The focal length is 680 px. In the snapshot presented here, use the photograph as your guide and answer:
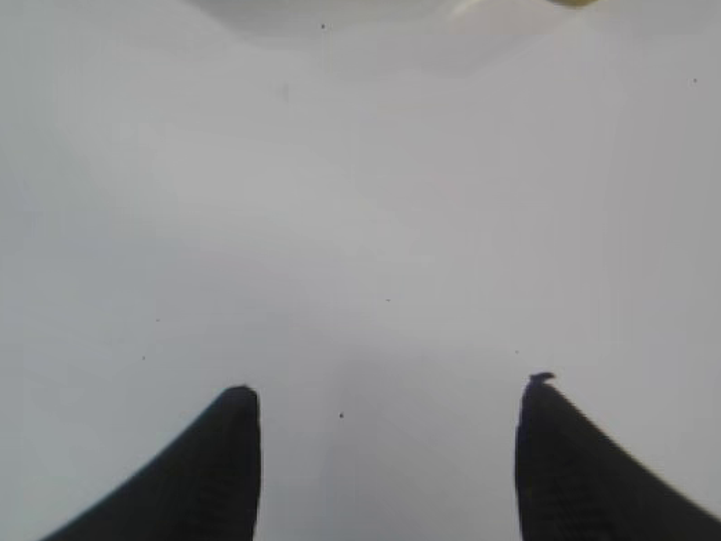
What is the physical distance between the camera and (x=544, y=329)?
31.9cm

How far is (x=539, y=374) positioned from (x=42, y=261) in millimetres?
226

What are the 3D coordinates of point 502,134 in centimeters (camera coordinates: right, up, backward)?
(6.6, 6.4, -31.5)

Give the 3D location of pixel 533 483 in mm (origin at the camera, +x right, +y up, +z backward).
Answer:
(28, -34, -109)

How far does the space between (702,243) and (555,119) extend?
0.10 m

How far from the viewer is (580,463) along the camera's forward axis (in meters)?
0.09

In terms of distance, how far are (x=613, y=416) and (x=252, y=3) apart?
9.95 inches

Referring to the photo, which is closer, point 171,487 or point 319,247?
point 171,487

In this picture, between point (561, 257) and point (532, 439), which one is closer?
point (532, 439)

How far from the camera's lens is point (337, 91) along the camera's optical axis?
304 mm

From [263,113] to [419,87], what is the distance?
0.07 m

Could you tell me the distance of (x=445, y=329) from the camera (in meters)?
0.31

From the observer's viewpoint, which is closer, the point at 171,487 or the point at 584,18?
the point at 171,487

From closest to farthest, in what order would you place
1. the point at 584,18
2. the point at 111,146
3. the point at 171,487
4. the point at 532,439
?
the point at 171,487 < the point at 532,439 < the point at 111,146 < the point at 584,18

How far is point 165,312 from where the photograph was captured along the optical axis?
0.30 metres

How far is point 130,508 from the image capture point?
8.1 cm

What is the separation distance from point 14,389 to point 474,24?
25.7 centimetres

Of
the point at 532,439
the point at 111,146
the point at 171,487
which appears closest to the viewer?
the point at 171,487

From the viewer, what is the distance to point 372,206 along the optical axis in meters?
0.31

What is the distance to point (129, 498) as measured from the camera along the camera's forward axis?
0.08 meters

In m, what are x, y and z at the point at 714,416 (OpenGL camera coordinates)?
(0.173, -0.071, -0.331)

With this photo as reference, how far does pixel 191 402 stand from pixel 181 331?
0.03 metres

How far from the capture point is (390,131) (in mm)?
308
